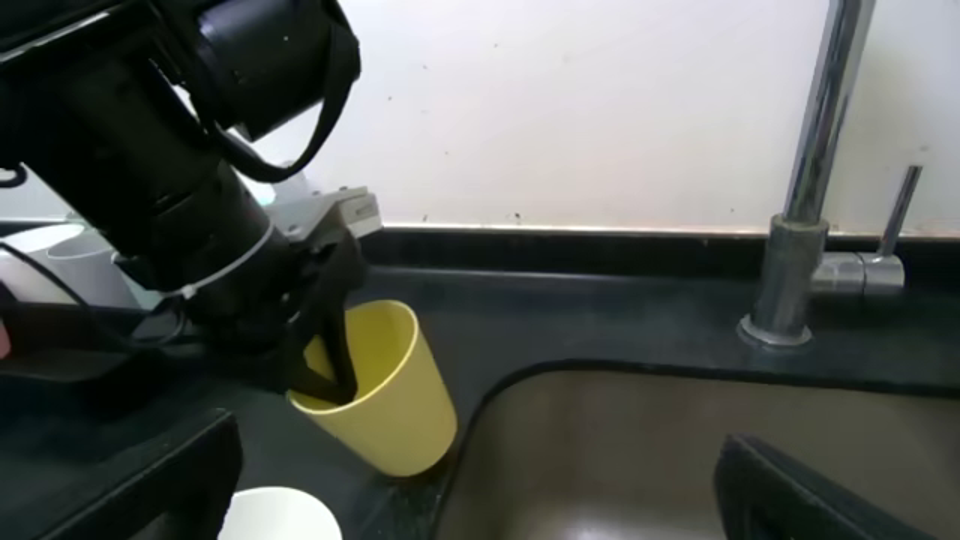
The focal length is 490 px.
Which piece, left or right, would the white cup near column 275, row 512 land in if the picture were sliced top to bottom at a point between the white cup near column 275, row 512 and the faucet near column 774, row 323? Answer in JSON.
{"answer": "left"}
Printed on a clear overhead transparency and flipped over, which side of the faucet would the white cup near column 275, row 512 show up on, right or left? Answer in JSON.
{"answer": "right"}
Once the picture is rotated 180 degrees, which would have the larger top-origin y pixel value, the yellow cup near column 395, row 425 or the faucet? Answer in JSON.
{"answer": "the faucet"}
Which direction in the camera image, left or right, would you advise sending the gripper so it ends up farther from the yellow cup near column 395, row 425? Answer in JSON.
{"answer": "right"}
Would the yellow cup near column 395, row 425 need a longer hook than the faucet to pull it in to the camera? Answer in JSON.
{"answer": "no"}
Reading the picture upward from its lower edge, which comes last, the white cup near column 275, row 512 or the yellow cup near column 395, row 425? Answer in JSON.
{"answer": "the yellow cup"}
